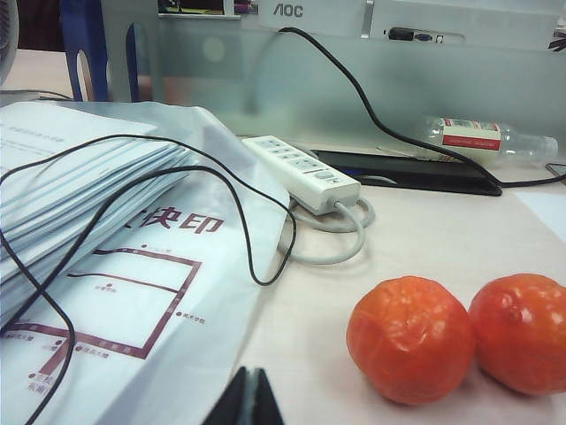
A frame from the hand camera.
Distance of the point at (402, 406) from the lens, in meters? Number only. 0.259
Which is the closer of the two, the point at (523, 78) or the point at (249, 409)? point at (249, 409)
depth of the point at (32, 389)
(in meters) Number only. 0.226
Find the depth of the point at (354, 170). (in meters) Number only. 0.560
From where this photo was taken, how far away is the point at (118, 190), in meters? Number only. 0.339
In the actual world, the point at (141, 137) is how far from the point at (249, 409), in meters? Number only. 0.373
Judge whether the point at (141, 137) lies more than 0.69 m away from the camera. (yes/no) No.
